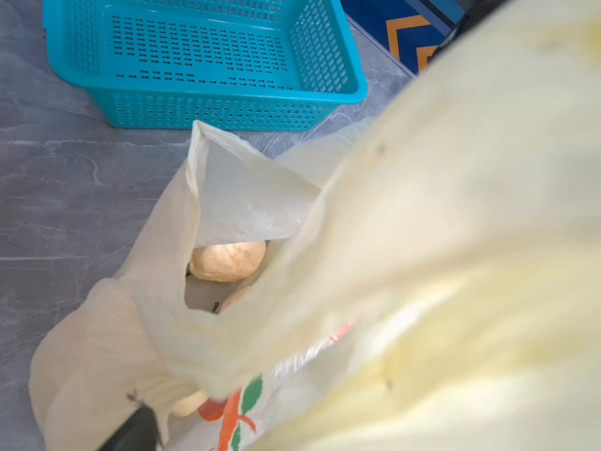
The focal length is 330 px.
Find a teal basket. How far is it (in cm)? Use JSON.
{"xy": [208, 32], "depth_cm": 51.8}
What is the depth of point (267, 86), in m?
0.517
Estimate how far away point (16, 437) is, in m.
0.286
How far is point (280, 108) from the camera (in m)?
0.416
